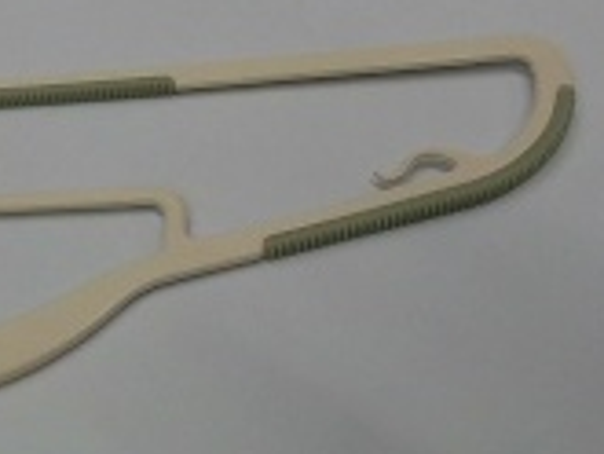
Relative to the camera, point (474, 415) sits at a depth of 198 mm.
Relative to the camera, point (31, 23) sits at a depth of 299 mm.
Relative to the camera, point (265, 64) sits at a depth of 281 mm.
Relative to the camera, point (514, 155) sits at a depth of 252 mm.
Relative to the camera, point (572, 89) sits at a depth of 271 mm.
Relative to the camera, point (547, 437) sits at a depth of 195 mm.
